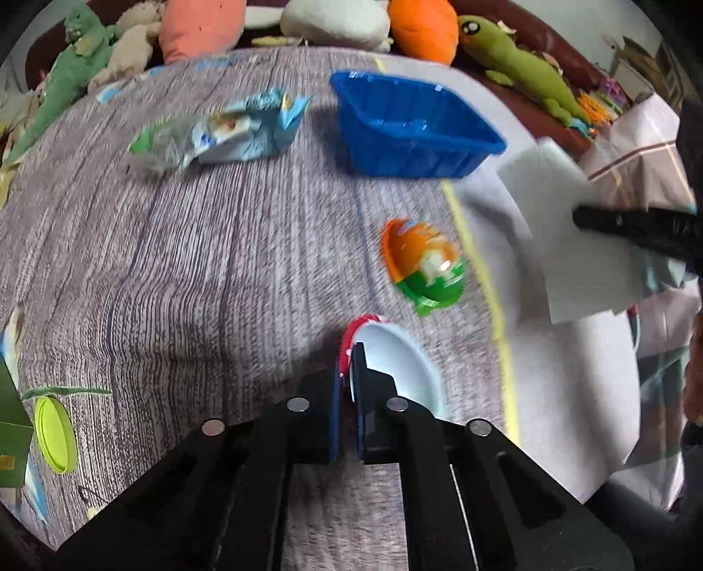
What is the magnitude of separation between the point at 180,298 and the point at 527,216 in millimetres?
240

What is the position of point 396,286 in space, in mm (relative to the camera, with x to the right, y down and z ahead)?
(32, 0, 165)

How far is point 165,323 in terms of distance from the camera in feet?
0.413

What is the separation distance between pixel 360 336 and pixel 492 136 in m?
0.218

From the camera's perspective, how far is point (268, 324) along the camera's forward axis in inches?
5.56

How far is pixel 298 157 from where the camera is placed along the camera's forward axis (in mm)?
204

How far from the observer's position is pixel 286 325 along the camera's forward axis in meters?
0.143

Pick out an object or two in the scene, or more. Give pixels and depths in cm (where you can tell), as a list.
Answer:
- grey woven mat [197,272]: 15.1 cm
- crumpled blue snack wrapper [219,131]: 16.3 cm
- yellow-green lid [52,434]
- tray [413,128]

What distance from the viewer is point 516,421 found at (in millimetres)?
137

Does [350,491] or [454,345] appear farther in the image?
[454,345]

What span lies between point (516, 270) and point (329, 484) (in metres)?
0.202

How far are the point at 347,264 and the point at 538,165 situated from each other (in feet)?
0.524

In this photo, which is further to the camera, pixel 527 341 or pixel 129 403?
pixel 527 341

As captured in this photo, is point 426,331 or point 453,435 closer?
point 453,435

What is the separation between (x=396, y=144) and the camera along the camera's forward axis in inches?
6.20

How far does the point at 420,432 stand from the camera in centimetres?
6.3

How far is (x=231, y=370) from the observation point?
0.128 m

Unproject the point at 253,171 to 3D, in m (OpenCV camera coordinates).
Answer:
(-0.072, -0.091, 0.192)
